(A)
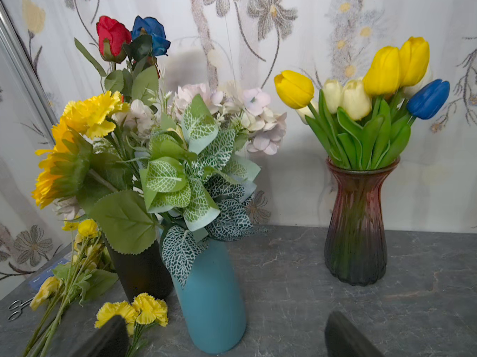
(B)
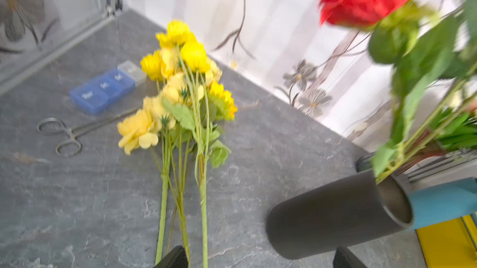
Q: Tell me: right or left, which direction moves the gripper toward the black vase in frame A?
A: left
